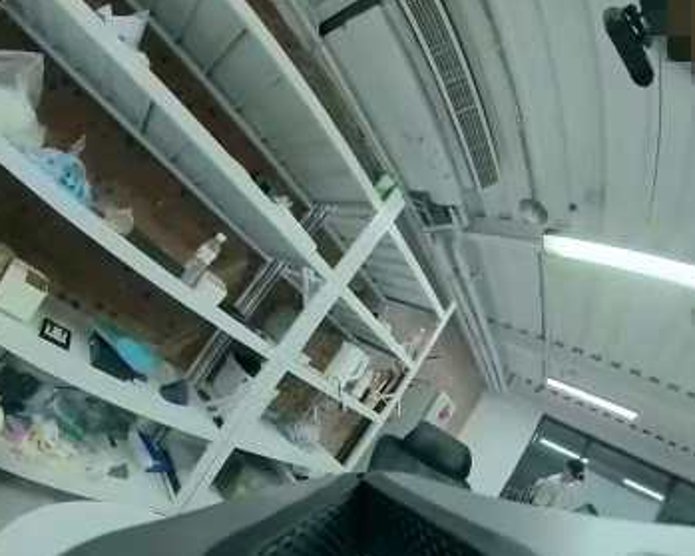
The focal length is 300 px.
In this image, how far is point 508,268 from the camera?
2.600m

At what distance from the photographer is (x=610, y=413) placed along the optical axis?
10.370 ft

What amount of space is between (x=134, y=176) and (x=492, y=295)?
10.678 ft

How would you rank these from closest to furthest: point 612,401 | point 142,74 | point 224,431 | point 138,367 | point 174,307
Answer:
1. point 142,74
2. point 138,367
3. point 224,431
4. point 174,307
5. point 612,401

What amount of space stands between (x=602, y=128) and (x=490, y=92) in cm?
63.3

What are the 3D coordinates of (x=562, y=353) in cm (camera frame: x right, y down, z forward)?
(239.8, 78.3, 284.4)

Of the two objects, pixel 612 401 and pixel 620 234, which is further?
pixel 612 401

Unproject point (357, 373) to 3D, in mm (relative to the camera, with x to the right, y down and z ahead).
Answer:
(57, 541, 1636)

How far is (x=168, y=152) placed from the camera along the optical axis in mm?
1191

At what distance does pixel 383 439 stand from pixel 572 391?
293.4 centimetres

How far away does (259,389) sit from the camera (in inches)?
44.10

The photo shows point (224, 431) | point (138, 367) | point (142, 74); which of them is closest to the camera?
point (142, 74)

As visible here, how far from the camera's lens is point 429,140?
5.558 feet

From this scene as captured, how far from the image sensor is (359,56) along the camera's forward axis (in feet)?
4.890

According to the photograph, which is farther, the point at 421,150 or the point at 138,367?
the point at 421,150

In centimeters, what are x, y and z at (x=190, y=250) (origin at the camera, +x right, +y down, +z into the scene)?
(-79.1, -15.5, 142.8)

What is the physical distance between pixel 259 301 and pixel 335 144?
924mm

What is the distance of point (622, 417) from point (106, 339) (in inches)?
213.80

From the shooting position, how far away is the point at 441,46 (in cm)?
127.3

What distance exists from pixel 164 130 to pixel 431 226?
6.069 ft

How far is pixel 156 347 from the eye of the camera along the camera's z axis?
1361 millimetres

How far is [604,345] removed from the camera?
239.1 cm

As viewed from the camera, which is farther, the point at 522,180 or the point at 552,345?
the point at 552,345
